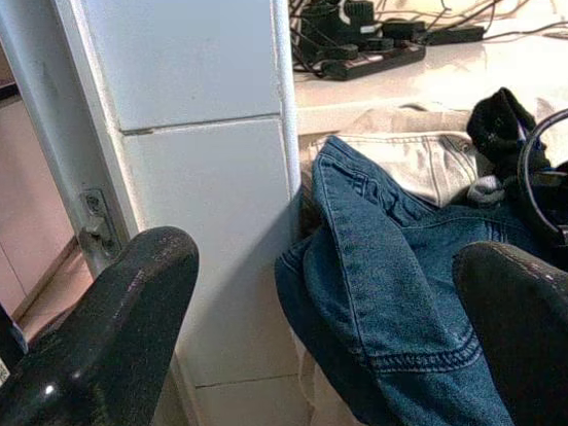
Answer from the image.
> More than 600mm between the camera and the spot at 15,13?
No.
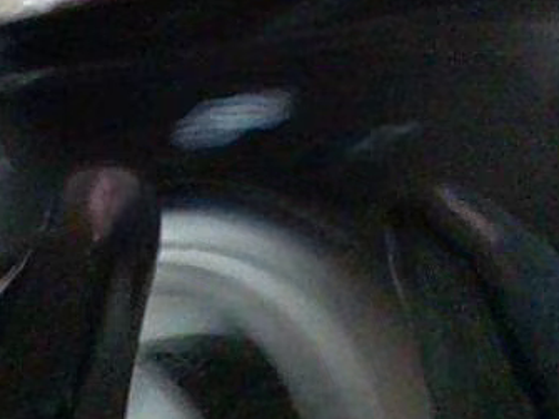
> More than 47mm between the camera and the spot at 503,279?
Yes.
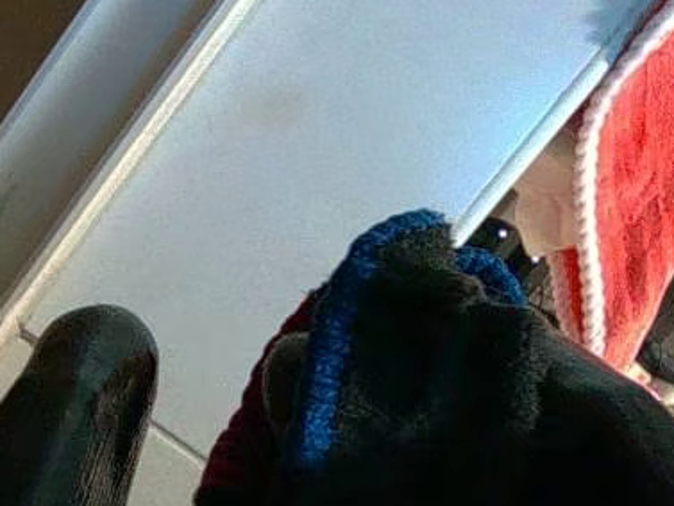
> More than 700mm between the camera and the spot at 188,206?
No.
